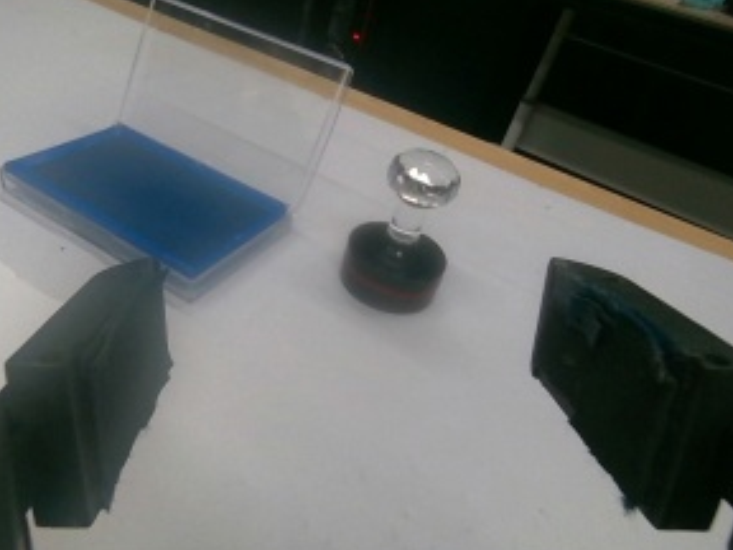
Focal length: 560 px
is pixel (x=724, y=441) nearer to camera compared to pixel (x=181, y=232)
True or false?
true
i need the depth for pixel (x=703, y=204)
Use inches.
about 63.5 inches
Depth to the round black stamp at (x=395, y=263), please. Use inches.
about 11.1 inches
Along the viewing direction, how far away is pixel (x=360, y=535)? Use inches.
about 7.5 inches
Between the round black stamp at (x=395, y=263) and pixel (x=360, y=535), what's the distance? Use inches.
about 5.3 inches
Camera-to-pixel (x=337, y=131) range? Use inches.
about 17.8 inches
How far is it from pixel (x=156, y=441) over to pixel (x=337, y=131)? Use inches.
about 12.5 inches
